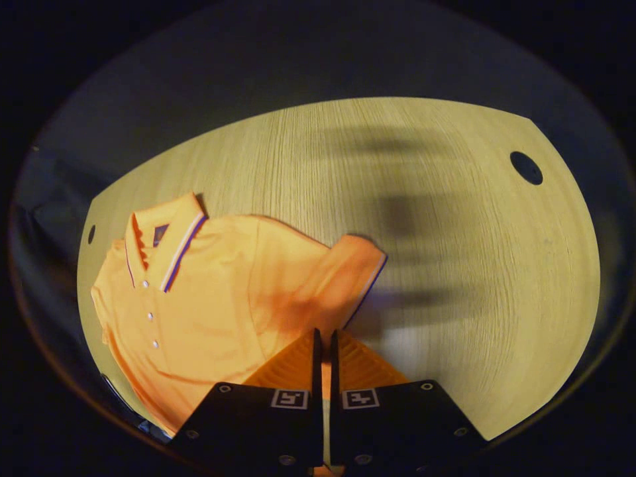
<question>If I'm looking through this camera, how far away is the orange polo shirt near (x=194, y=312)? (Unit: cm)</question>
<answer>18.0 centimeters</answer>
<question>Estimate the camera's range to the wooden table near (x=466, y=265). (Unit: cm)</question>
<answer>14.3 centimeters</answer>
<question>Check which of the spot at (x=212, y=134) and the spot at (x=464, y=177) is farther from the camera.</question>
<answer>The spot at (x=212, y=134)</answer>
<question>what is distance of the spot at (x=353, y=379) to the camera
(Unit: cm)</question>
<answer>7.6 centimeters</answer>
<question>Find the distance between the spot at (x=353, y=379) and the wooden table near (x=466, y=265). (Unit: cm)</question>
<answer>13.5 centimeters</answer>
